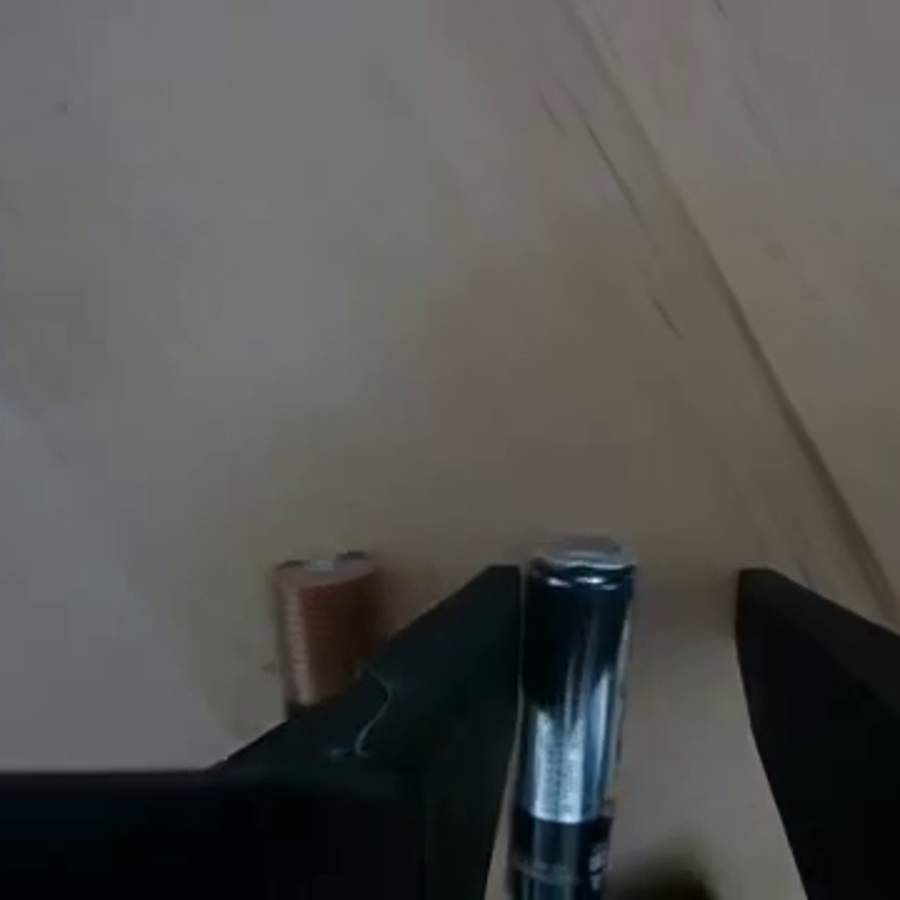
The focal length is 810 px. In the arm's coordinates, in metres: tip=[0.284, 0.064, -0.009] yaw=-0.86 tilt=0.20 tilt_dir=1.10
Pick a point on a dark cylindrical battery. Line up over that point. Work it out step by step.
Dark cylindrical battery: pixel (573, 688)
Where the gripper would land: (634, 591)
Gap right in the image ≈ -0.007 m
Gap up in the image ≈ -0.007 m
Image right, in the arm's axes = (cos(yaw), sin(yaw)) = (cos(-0.86), sin(-0.86)) = (0.652, -0.758)
Image up, in the arm's axes = (-sin(yaw), cos(yaw)) = (0.758, 0.652)
Move = gap right × image right + gap up × image up = -0.007 × (0.652, -0.758) + (-0.007) × (0.758, 0.652) = (-0.010, 0.001) m
New position = tip + move = (0.284, 0.064) + (-0.010, 0.001) = (0.274, 0.065) m
Length of the move = √((-0.010)² + 0.001²) = 0.010 m
Lined up to begin with (within 0.02 m)? 0.010 < 0.02, so yes
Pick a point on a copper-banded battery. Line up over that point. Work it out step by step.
Copper-banded battery: pixel (323, 623)
Where the gripper would land: (634, 591)
Gap right in the image ≈ -0.039 m
Gap up in the image ≈ -0.003 m
Image right, in the arm's axes = (cos(yaw), sin(yaw)) = (cos(-0.86), sin(-0.86)) = (0.652, -0.758)
Image up, in the arm's axes = (-sin(yaw), cos(yaw)) = (0.758, 0.652)
Move = gap right × image right + gap up × image up = -0.039 × (0.652, -0.758) + (-0.003) × (0.758, 0.652) = (-0.028, 0.028) m
New position = tip + move = (0.284, 0.064) + (-0.028, 0.028) = (0.256, 0.092) m
Length of the move = √((-0.028)² + 0.028²) = 0.040 m
Lined up to begin with (within 0.02 m)? 0.040 ≥ 0.02, so no
